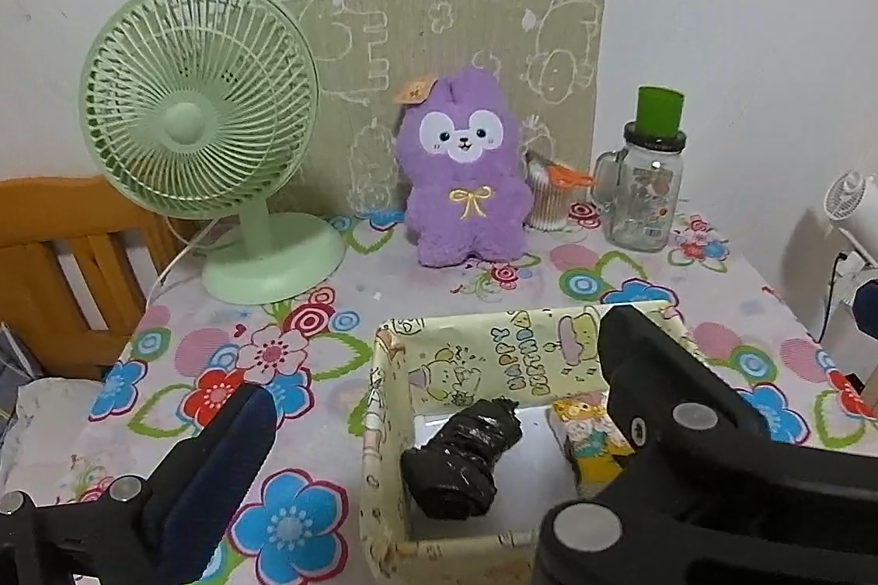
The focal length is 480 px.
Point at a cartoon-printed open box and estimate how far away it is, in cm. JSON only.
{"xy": [388, 407], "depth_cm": 25.1}
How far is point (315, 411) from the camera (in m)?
0.35
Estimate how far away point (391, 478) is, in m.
0.22
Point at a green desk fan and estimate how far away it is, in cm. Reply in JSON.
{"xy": [203, 129], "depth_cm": 31.9}
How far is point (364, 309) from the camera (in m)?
0.46
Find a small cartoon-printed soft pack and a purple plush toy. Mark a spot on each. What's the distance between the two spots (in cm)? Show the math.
Small cartoon-printed soft pack: at (587, 439), depth ≈ 28.4 cm
Purple plush toy: at (462, 174), depth ≈ 49.0 cm
Gap in the image plane ≈ 21.6 cm
Depth gap = 49.0 − 28.4 = 20.6 cm
Total distance = √(gap in the image plane² + depth gap²) = √(21.6² + 20.6²) = 29.8 cm
